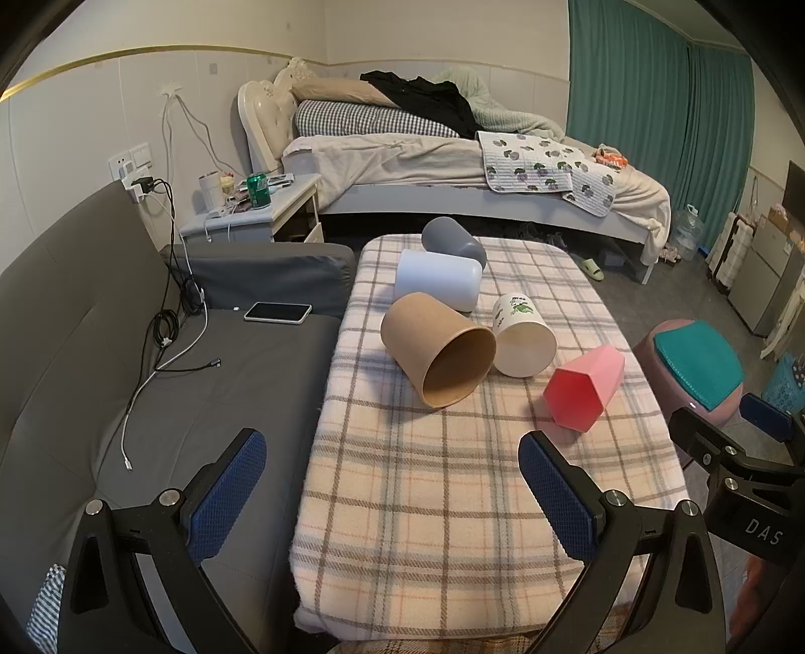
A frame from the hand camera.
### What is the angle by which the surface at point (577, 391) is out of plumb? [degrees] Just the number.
8

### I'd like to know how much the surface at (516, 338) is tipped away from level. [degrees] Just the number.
80

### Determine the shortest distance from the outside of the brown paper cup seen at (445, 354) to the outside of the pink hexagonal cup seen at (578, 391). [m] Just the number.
0.06

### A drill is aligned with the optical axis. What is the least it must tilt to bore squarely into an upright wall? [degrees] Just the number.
41

